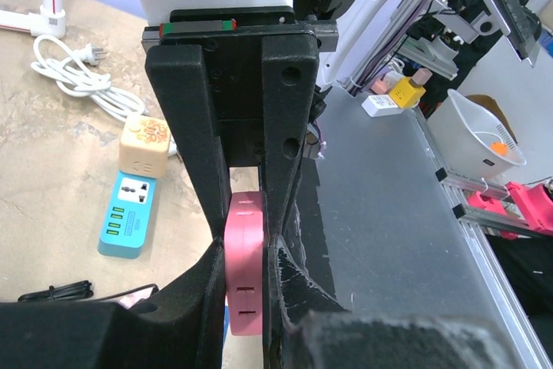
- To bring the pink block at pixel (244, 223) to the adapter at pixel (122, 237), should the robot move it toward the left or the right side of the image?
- Left.
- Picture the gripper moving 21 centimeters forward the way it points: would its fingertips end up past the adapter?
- Yes.
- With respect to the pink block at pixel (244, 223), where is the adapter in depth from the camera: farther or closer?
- Farther.
